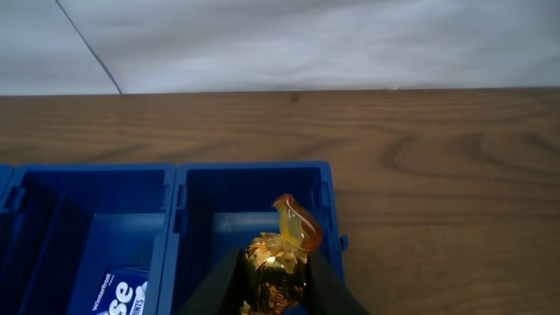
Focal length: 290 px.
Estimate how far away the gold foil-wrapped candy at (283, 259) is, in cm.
8.4
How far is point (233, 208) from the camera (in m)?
0.24
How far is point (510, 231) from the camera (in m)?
0.26
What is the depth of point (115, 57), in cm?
26.2
